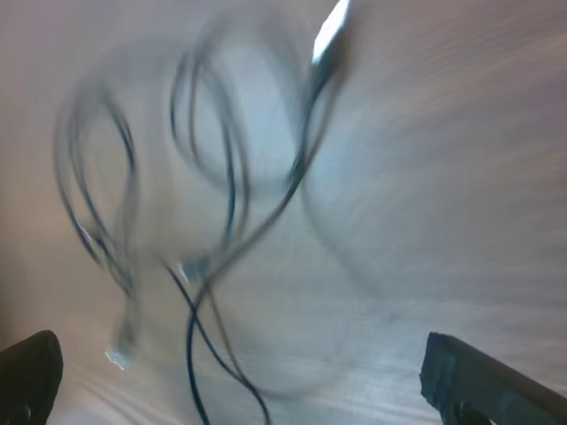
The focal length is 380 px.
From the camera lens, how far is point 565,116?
0.141m

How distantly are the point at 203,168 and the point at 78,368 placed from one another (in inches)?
18.01

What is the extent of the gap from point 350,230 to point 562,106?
3.94 inches

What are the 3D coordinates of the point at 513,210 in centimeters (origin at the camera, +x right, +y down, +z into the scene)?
(8.9, -0.1, 15.8)

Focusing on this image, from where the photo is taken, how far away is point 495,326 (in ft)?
0.564

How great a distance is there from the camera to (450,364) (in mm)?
88

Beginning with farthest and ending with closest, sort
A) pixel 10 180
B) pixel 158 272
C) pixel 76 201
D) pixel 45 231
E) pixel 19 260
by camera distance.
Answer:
pixel 19 260
pixel 10 180
pixel 45 231
pixel 76 201
pixel 158 272

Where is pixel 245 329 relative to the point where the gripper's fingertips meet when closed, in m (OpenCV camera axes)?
(-0.019, 0.051, 0.182)

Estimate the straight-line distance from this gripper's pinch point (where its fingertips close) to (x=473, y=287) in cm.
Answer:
12.1

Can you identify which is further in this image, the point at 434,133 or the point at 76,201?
the point at 76,201

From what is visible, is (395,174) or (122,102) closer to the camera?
(395,174)

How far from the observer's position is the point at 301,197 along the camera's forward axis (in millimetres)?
218

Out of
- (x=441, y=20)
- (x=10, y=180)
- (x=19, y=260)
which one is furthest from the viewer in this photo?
(x=19, y=260)

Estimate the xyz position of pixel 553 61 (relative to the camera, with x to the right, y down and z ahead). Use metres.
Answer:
(0.092, -0.052, 0.140)

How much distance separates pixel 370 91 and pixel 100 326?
1.387ft

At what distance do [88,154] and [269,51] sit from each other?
248 mm

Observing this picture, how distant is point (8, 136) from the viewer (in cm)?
50.6

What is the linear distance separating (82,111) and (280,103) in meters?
0.244

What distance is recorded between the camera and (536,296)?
0.524 feet

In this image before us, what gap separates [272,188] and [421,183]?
87mm

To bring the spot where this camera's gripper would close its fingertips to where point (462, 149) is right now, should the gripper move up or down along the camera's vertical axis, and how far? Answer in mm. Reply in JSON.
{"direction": "up", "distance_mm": 60}

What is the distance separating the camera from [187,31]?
0.798 feet

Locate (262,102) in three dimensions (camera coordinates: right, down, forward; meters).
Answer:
(-0.012, -0.063, 0.220)

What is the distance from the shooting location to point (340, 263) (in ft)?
0.700

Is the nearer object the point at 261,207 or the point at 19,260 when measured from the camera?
the point at 261,207

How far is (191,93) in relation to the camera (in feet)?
0.834

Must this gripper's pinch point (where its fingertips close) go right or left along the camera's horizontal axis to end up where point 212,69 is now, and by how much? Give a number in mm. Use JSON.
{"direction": "left", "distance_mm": 36}
